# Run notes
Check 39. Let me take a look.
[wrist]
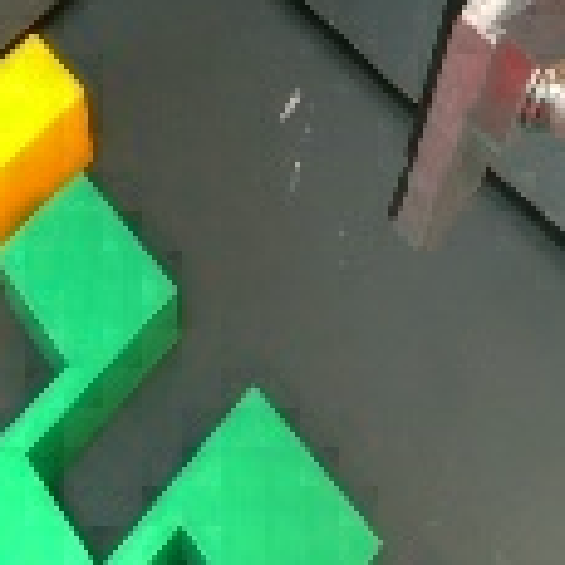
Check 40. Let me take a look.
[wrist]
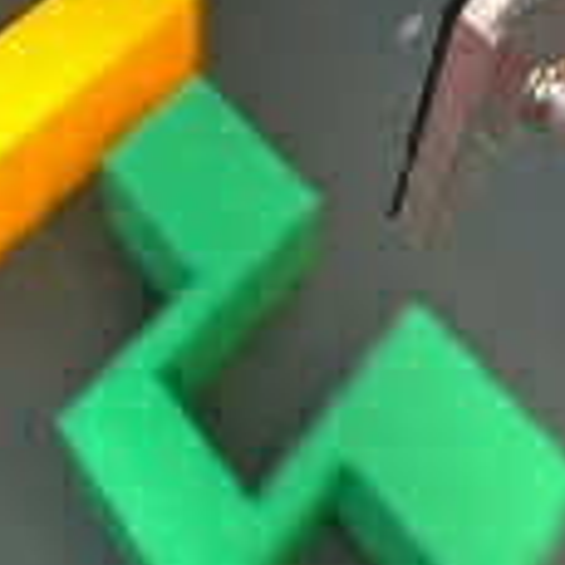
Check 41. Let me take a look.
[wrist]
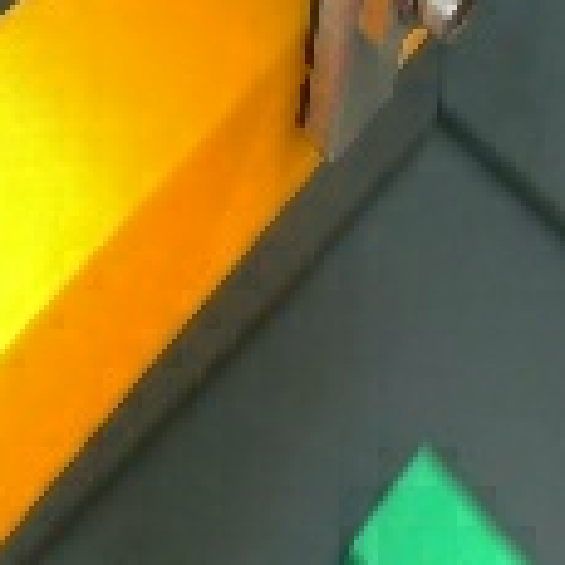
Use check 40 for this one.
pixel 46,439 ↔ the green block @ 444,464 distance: 123mm
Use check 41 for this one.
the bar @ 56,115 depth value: 120mm
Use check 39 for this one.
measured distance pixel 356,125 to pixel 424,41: 44mm
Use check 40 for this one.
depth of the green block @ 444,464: 224mm
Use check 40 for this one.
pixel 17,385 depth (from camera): 254mm
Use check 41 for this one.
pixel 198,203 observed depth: 131mm
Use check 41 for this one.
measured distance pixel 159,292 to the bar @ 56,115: 30mm
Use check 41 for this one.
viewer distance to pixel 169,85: 125mm
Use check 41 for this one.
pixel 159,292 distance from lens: 135mm
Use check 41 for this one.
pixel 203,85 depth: 126mm
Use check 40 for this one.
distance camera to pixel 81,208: 285mm
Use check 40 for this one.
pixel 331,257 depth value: 286mm
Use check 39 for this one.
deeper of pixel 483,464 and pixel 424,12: Pixel 424,12
